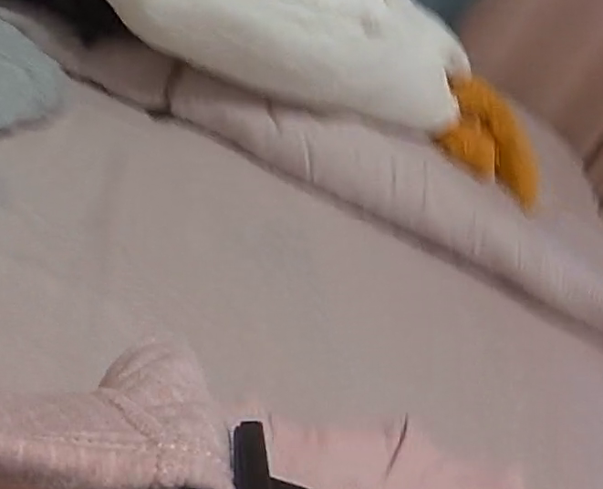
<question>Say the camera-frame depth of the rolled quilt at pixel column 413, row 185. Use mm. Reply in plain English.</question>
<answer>In this image, the depth of the rolled quilt at pixel column 413, row 185 is roughly 622 millimetres.</answer>
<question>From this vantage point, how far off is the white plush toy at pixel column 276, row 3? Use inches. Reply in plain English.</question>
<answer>The camera sees the white plush toy at pixel column 276, row 3 at a depth of 19 inches.</answer>
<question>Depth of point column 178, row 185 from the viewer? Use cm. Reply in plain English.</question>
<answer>The camera sees point column 178, row 185 at a depth of 48 centimetres.</answer>
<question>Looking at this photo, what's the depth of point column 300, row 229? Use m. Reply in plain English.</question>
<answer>The distance from the camera to point column 300, row 229 is 0.54 metres.</answer>
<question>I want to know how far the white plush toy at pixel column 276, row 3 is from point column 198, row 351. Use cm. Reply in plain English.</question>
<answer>From the white plush toy at pixel column 276, row 3 to point column 198, row 351 it is 33 centimetres.</answer>
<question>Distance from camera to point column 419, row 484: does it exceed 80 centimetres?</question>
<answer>No.</answer>
